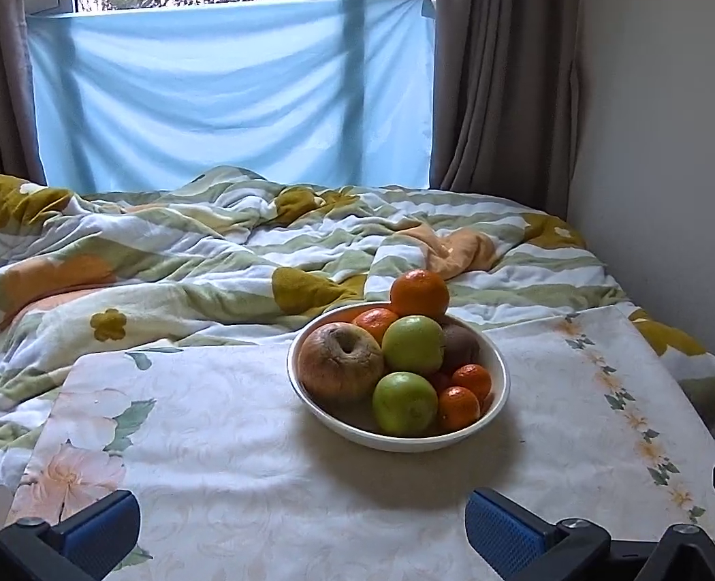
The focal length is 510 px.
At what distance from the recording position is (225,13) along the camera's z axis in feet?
4.416

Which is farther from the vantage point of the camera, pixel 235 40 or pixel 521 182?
pixel 521 182

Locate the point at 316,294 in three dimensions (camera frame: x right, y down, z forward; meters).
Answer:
(-0.070, 0.007, 0.869)

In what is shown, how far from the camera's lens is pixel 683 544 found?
0.076 meters

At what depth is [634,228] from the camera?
3.807ft

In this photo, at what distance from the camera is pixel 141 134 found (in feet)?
4.847

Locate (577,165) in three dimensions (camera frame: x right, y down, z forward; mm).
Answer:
(665, -396, 1413)

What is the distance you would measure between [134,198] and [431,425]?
1.230 metres

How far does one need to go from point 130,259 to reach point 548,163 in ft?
4.070

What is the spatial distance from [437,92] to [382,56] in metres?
0.214

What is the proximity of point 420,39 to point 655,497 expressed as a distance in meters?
1.483

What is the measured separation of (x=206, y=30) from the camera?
4.474 ft

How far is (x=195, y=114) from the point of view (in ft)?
4.863

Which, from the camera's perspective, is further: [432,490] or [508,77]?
[508,77]

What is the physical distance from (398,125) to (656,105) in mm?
832

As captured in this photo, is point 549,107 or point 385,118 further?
point 385,118

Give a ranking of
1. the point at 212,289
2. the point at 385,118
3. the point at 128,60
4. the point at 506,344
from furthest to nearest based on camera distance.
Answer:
the point at 385,118 → the point at 128,60 → the point at 212,289 → the point at 506,344

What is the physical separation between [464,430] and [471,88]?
1.279 meters

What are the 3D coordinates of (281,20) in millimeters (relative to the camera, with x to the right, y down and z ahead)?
(-204, -837, 1386)

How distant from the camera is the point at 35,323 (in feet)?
2.512

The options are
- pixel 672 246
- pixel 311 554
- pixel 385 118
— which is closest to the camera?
pixel 311 554

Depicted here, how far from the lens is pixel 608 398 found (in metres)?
0.455

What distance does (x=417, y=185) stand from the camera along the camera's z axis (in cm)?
172.1
